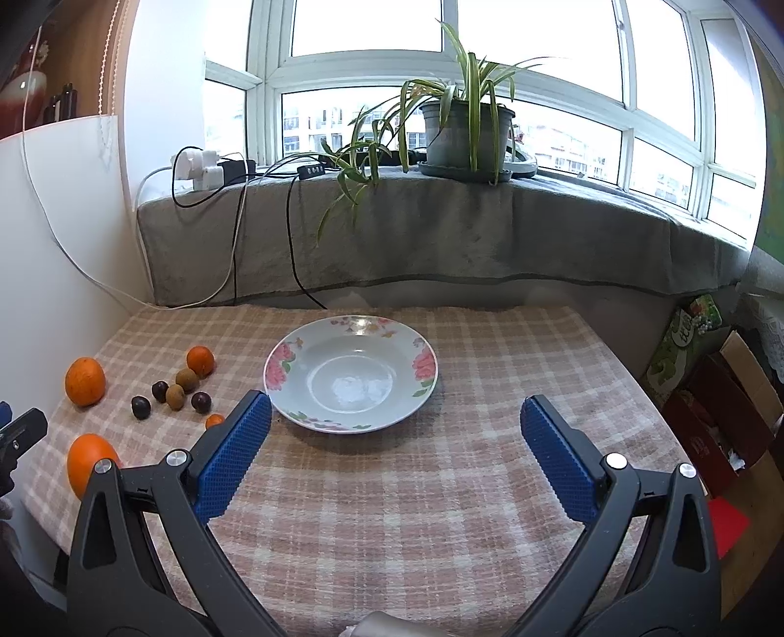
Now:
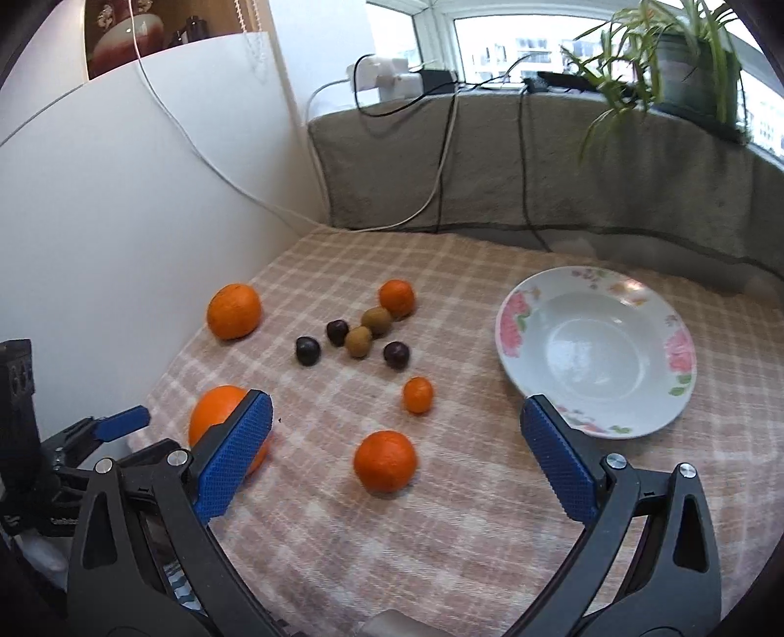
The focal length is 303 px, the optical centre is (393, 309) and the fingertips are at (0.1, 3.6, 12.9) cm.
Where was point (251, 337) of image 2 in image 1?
[100, 403]
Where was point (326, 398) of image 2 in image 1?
[157, 441]
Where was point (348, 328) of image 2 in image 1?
[167, 386]
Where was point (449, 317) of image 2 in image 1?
[238, 371]
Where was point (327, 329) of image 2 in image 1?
[152, 390]
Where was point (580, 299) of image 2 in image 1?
[339, 341]
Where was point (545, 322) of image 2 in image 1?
[306, 362]
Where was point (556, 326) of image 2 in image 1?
[320, 364]
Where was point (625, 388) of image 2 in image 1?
[377, 399]
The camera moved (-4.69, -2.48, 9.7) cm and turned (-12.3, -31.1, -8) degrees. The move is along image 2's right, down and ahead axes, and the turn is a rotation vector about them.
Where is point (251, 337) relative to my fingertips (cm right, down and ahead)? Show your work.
Same point in image 1: (100, 403)
Lens distortion: too large to triangulate
Estimated depth ≈ 32.8 cm
Right of the camera ≈ -16.9 cm
Down from the camera ≈ 3.3 cm
From the fingertips = (right, down, depth) − fingertips = (-16.9, 3.3, 32.8) − (0.1, 3.6, 12.9) = (-17.0, -0.3, 19.9) cm
Between the fingers? no
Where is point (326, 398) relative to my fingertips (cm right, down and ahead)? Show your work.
Same point in image 1: (157, 441)
Lens distortion: too large to triangulate
Estimated depth ≈ 24.3 cm
Right of the camera ≈ -5.7 cm
Down from the camera ≈ 7.5 cm
From the fingertips = (right, down, depth) − fingertips = (-5.7, 7.5, 24.3) − (0.1, 3.6, 12.9) = (-5.8, 3.9, 11.4) cm
Between the fingers? no
